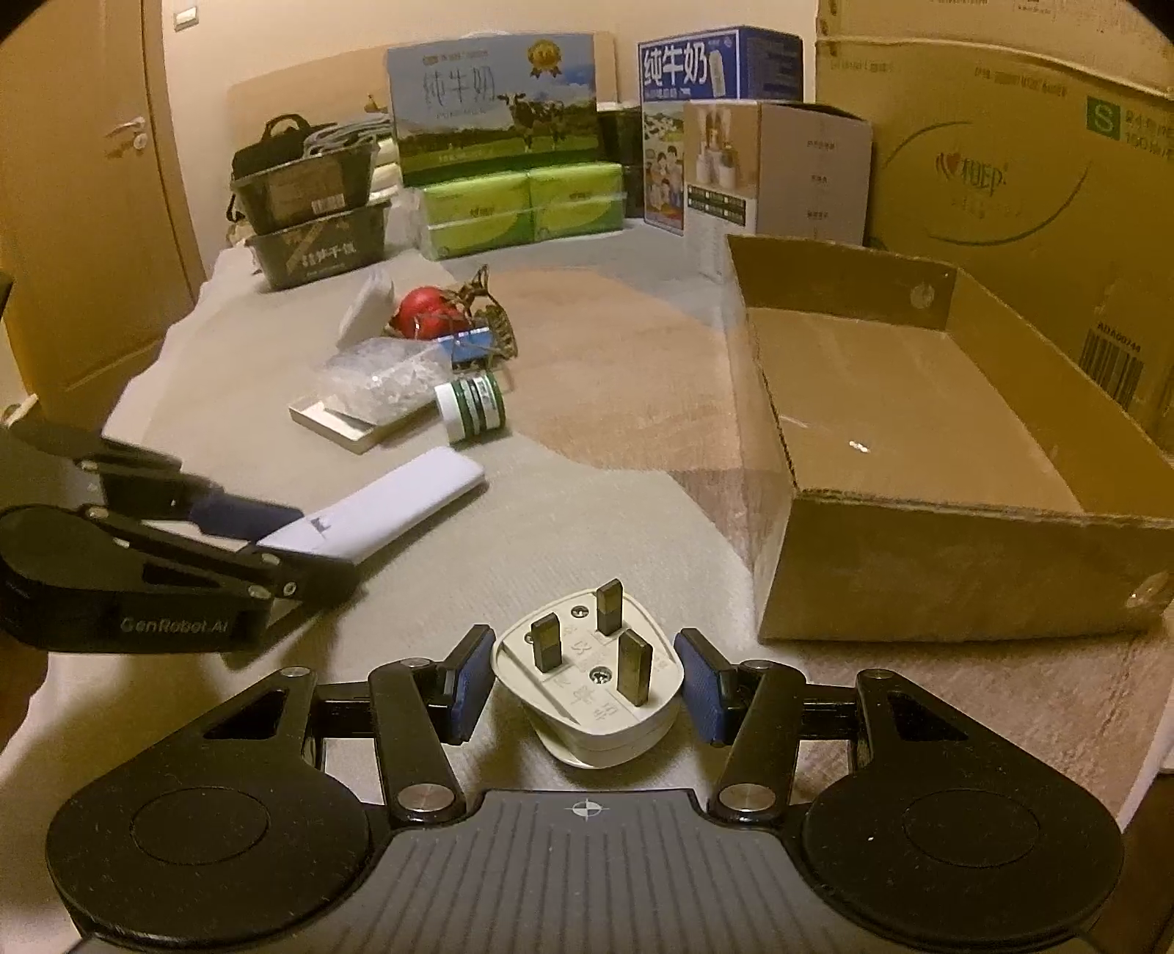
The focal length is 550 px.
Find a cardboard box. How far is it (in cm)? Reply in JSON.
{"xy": [817, 150], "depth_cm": 36.1}
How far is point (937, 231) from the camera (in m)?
0.35
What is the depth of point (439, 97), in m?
0.52
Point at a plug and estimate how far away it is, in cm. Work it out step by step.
Pixel: (596, 677)
Edges: (531, 721), (662, 630)
Size in the image = sqrt((662 - 531)**2 + (721 - 630)**2) = 160 px
Physical size ~ 3.9 cm
Distance from the camera = focal length * physical size / size in the image = 550 * 3.9 / 160 = 13.4 cm
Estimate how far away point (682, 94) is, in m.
0.51
